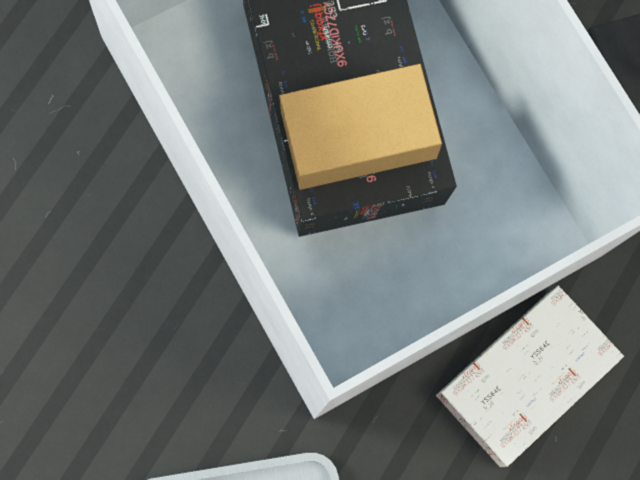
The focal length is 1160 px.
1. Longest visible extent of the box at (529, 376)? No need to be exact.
~14 cm.
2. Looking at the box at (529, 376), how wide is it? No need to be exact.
~8 cm.
